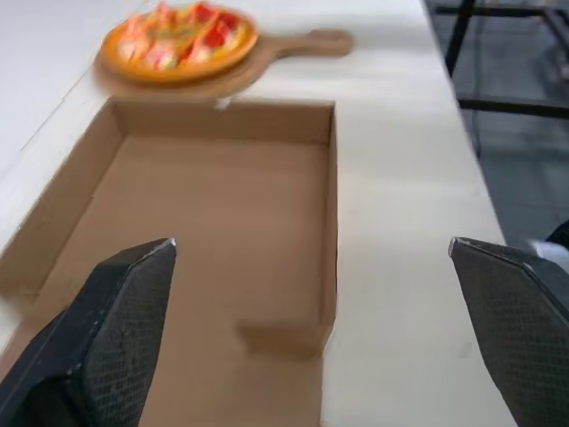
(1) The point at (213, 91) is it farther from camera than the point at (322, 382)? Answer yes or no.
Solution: Yes.
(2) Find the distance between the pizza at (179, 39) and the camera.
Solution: 17 inches.
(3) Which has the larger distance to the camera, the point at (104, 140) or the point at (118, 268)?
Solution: The point at (104, 140).
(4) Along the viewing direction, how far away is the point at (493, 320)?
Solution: 3 inches.
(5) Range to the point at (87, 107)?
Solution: 15 inches.
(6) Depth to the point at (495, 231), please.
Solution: 11 inches.
